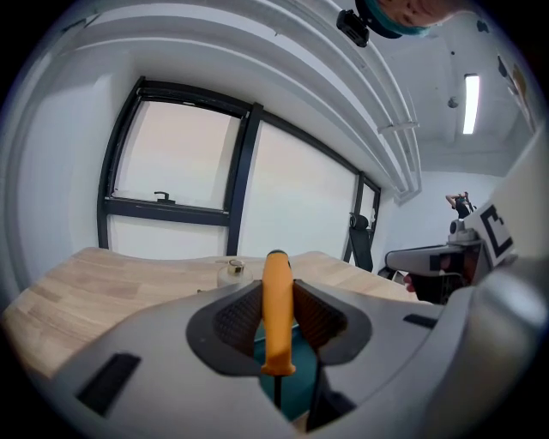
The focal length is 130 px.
Tell me the distance from the viewpoint to the screwdriver at (278, 317). (Unit: mm)

89

Camera-to-surface at (281, 304) range in mm?

94

Report the depth value at the surface at (202, 191). (Unit: mm)

749

how much behind the surface at (182, 141) is the surface at (324, 171)
(Unit: mm)

641

How far is the surface at (238, 111) from where the picture was taken in mm?

710

